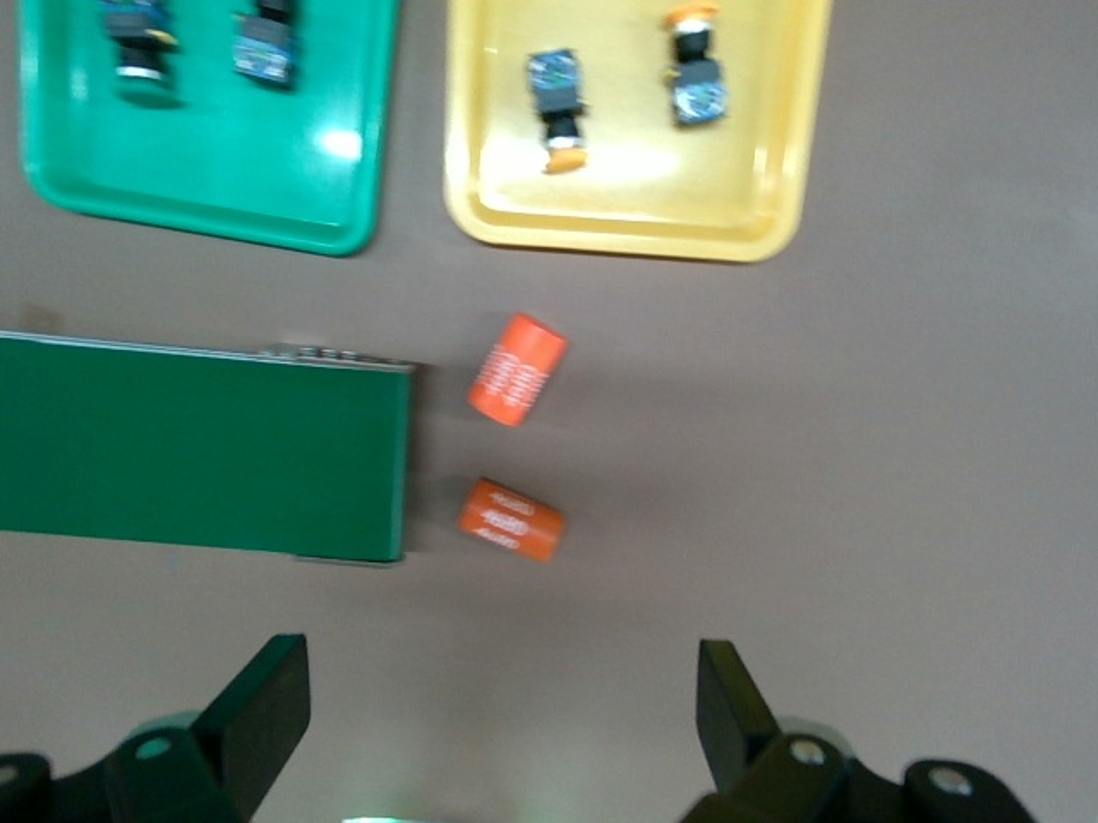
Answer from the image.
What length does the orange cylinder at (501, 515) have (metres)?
0.081
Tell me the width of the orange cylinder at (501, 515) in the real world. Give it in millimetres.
45
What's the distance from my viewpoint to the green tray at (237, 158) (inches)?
19.9
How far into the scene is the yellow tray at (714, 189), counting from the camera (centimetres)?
52.0
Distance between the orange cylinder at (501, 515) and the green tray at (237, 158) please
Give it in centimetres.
34.6
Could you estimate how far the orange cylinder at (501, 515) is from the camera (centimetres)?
54.6
